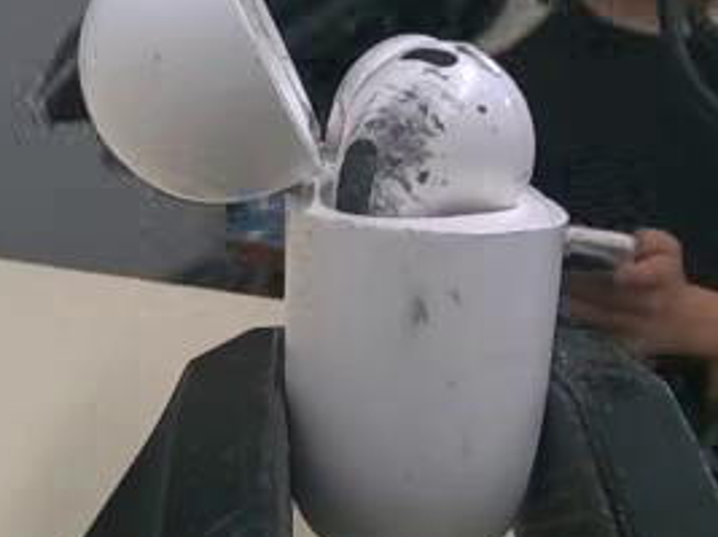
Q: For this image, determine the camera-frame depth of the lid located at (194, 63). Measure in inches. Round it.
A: 3
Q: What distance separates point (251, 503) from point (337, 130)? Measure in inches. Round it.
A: 1
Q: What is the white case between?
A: The white case is between the two dark gripper fingers.
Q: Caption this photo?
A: A white case with its lid flipped open is held between two dark gripper fingers.
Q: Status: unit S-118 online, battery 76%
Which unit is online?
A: S-118
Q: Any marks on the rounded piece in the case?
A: Yes, it has dark grey smudges and speckles along with black oval patches.
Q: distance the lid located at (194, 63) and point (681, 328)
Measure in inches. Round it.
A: 31
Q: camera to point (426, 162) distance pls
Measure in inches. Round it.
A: 3
